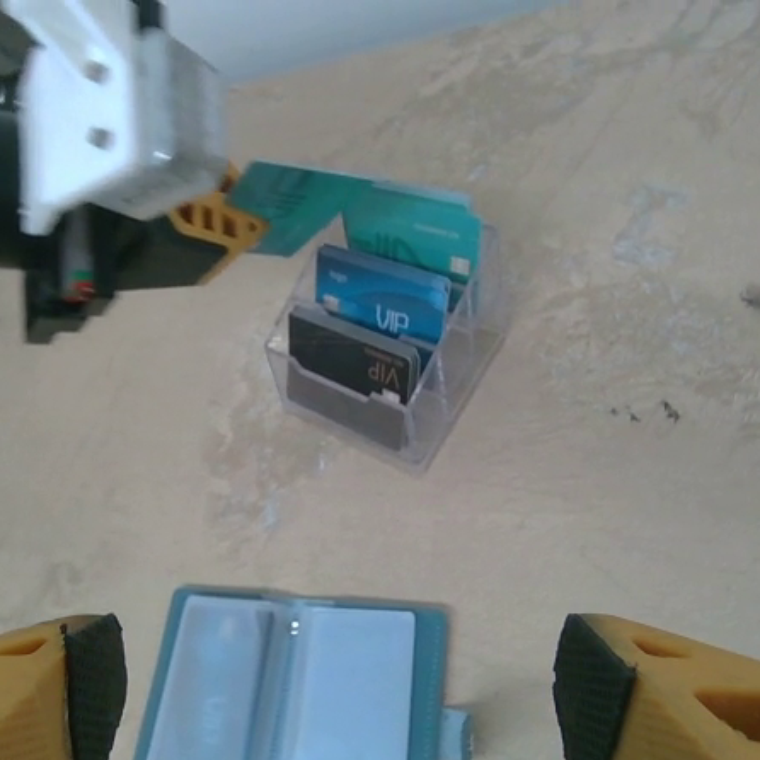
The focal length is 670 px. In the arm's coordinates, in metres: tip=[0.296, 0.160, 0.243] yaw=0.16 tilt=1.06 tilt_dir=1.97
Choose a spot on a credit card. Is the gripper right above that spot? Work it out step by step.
Credit card: pixel (331, 348)
Where the gripper would land: (562, 756)
Error right in the image: about -0.082 m
Error up in the image: about 0.194 m
Image right, in the arm's axes = (cos(yaw), sin(yaw)) = (cos(0.16), sin(0.16)) = (0.987, 0.159)
Image up, in the arm's axes = (-sin(yaw), cos(yaw)) = (-0.159, 0.987)
Move = error right * image right + error up * image up = -0.082 * (0.987, 0.159) + 0.194 * (-0.159, 0.987) = (-0.112, 0.178) m
New position = tip + move = (0.296, 0.160) + (-0.112, 0.178) = (0.184, 0.338) m
Distance to move = sqrt((-0.112)^2 + 0.178^2) = 0.210 m
Lined up (within 0.02 m)? 0.210 >= 0.02, so no
